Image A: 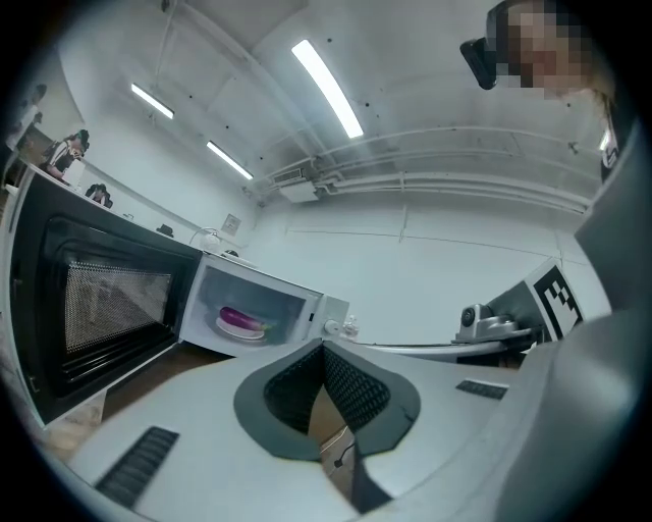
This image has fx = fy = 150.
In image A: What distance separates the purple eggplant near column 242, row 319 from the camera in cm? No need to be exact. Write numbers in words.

thirty-six centimetres

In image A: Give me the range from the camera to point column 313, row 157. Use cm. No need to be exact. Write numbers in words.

two hundred sixteen centimetres

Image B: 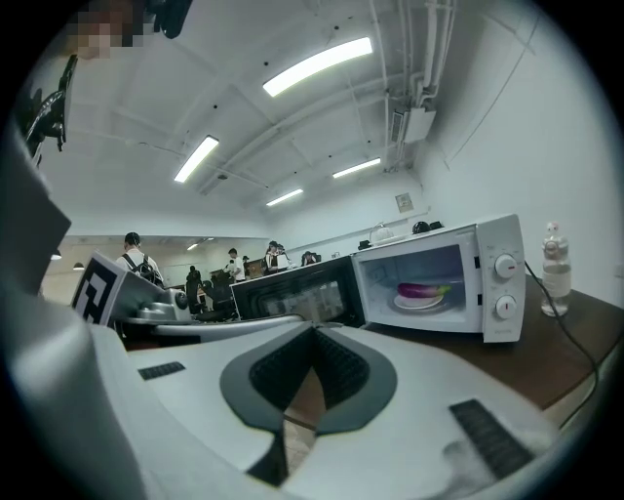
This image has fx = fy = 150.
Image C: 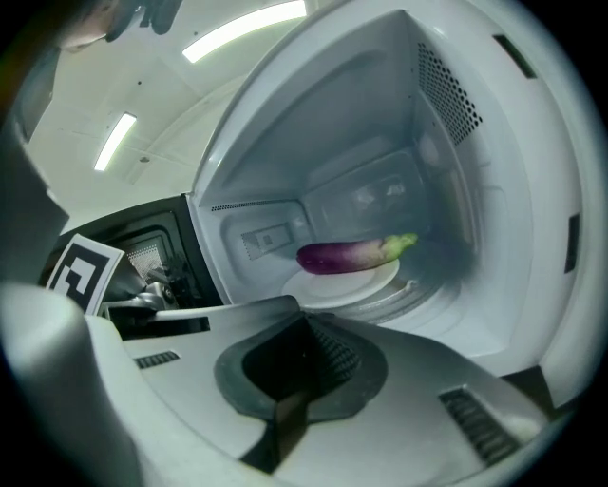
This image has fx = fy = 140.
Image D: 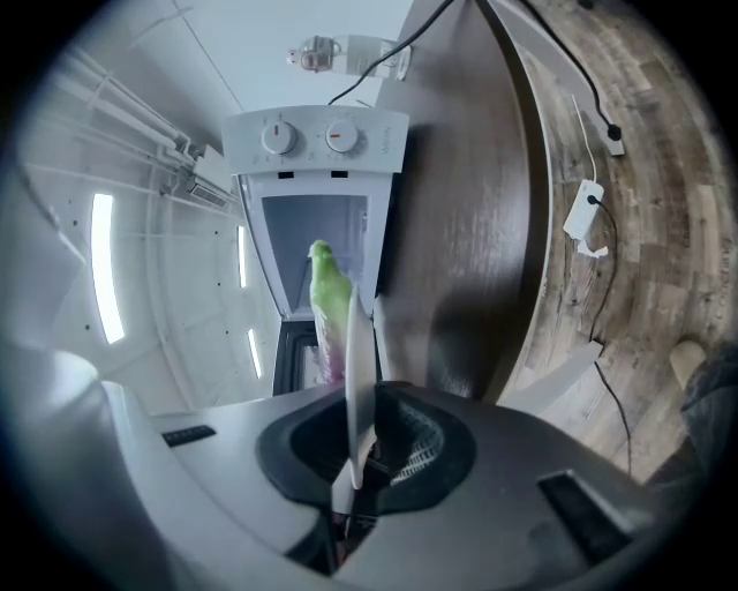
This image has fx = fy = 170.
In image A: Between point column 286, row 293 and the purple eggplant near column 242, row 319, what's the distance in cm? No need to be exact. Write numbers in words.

fourteen centimetres

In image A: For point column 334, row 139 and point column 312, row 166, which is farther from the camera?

point column 312, row 166

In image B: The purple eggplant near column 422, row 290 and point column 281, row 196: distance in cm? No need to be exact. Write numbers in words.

four hundred thirty-nine centimetres

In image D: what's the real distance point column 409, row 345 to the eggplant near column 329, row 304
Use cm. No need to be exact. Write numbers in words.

eighteen centimetres

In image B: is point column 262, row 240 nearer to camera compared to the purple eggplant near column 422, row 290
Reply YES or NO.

NO

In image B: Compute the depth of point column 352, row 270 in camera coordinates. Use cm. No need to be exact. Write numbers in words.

forty-four centimetres

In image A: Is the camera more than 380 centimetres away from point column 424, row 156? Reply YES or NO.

NO

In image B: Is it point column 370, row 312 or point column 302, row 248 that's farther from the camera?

point column 302, row 248

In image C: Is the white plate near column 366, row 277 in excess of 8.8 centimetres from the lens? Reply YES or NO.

YES

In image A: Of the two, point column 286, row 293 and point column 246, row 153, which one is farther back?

point column 246, row 153

